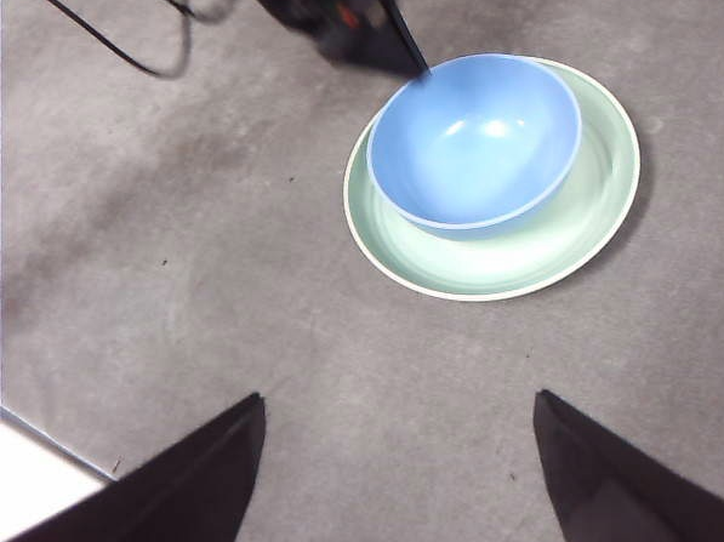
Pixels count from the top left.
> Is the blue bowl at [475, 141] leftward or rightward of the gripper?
right
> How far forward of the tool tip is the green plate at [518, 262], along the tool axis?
24.1 cm
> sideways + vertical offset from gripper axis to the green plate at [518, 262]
8.1 cm right and 5.1 cm down
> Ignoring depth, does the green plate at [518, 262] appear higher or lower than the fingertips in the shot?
higher
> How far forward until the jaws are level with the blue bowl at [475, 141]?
32.3 cm
